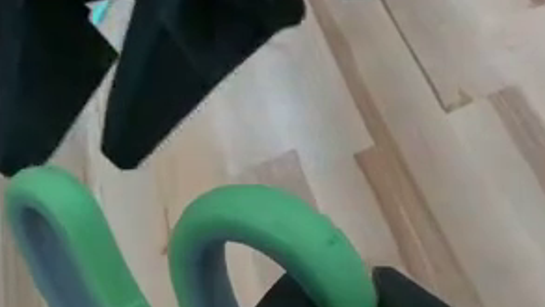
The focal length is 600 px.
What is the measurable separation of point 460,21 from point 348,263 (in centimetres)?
32.0

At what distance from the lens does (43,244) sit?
0.133 metres

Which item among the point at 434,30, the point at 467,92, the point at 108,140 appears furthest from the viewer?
the point at 434,30

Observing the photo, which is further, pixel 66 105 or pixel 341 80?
pixel 341 80

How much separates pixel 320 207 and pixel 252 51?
0.166m

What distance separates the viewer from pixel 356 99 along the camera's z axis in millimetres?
371

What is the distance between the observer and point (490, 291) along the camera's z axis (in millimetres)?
286

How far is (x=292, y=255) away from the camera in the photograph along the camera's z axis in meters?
0.089

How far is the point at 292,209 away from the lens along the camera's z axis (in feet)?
0.301

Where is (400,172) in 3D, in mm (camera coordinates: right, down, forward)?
(72, 11, 335)

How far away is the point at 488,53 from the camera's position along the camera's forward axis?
358 millimetres

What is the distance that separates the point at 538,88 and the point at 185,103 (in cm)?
24.2

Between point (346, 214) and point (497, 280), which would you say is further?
point (346, 214)

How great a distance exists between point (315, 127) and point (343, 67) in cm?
4.6

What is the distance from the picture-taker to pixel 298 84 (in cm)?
39.2

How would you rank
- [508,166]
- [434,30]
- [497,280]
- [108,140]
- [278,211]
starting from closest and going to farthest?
[278,211] → [108,140] → [497,280] → [508,166] → [434,30]

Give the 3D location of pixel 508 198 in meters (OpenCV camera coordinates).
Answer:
(0.122, 0.023, 0.307)

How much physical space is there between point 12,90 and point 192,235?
0.095 m

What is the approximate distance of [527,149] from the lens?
31.8 centimetres

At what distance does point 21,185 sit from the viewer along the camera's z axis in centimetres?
13.1

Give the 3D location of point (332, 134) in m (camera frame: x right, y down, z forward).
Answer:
(0.036, -0.011, 0.364)

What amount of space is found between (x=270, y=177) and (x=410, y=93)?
3.81 inches

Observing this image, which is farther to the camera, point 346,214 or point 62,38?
point 346,214
